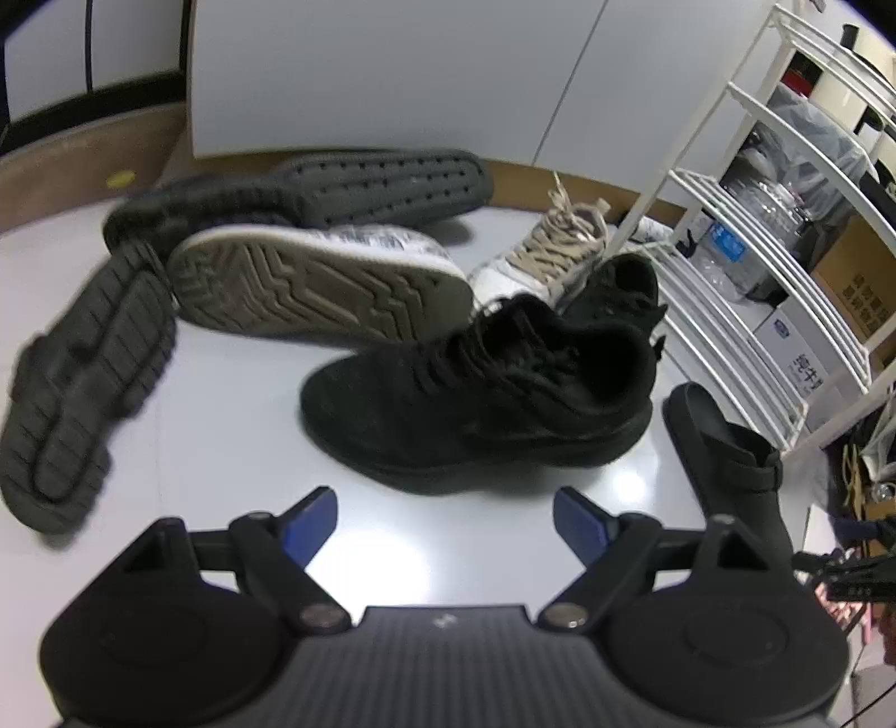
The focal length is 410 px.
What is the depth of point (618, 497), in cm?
38.4
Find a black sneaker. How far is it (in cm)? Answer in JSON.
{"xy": [524, 385], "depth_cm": 26.0}
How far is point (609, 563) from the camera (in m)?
0.075
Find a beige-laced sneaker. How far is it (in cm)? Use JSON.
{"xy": [549, 264], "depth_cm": 43.6}
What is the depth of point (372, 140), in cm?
45.9
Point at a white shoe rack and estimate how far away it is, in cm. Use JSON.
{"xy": [701, 320], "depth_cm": 64.3}
